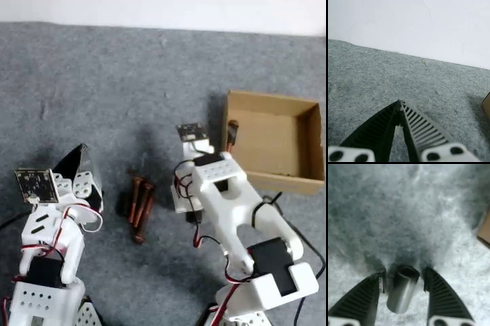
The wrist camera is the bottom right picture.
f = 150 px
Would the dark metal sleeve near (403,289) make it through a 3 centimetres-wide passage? Yes
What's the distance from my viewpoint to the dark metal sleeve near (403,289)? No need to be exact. 10 centimetres or so.
